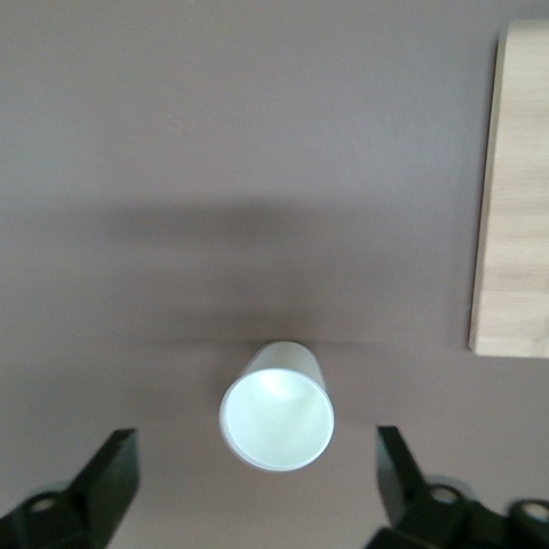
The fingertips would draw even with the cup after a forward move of 17 centimeters.
